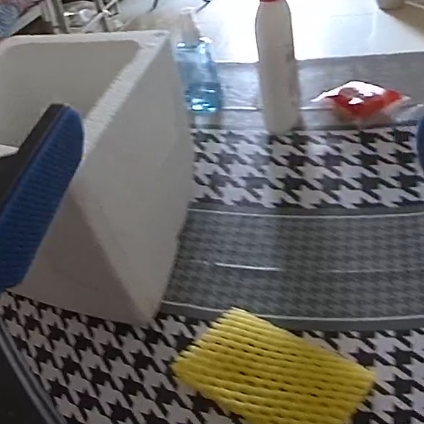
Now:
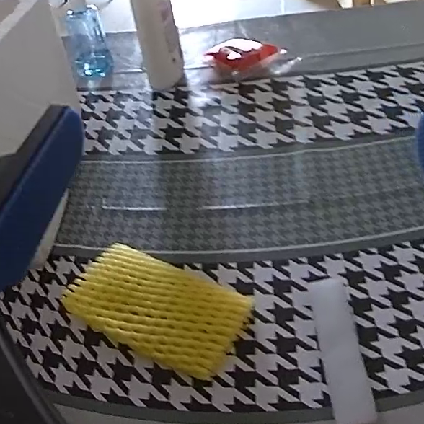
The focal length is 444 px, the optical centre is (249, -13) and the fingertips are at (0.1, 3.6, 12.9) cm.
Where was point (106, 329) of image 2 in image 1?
[219, 398]
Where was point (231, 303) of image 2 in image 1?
[352, 375]
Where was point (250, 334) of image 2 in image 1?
[368, 405]
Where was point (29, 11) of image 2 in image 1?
[152, 60]
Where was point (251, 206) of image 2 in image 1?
[375, 271]
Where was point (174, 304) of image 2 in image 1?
[294, 376]
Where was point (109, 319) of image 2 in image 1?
[224, 389]
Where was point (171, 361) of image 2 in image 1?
out of view
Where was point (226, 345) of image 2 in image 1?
[344, 418]
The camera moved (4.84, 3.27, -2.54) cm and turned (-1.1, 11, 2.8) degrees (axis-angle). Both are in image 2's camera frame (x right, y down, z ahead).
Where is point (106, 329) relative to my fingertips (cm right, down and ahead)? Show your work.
Match in image 1: (219, 398)
Lens distortion: too large to triangulate
Depth by eye ≈ 20.2 cm
Right of the camera ≈ -8.9 cm
Down from the camera ≈ 21.1 cm
Offset = (right, down, depth) - fingertips = (-8.9, 21.1, 20.2) - (0.1, 3.6, 12.9) = (-9.0, 17.5, 7.3) cm
Between the fingers? no
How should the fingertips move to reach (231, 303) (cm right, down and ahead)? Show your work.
Match in image 1: (352, 375)
Lens distortion: too large to triangulate
Depth by eye ≈ 22.0 cm
Right of the camera ≈ -1.1 cm
Down from the camera ≈ 19.3 cm
Offset = (right, down, depth) - fingertips = (-1.1, 19.3, 22.0) - (0.1, 3.6, 12.9) = (-1.2, 15.7, 9.1) cm
Between the fingers? no
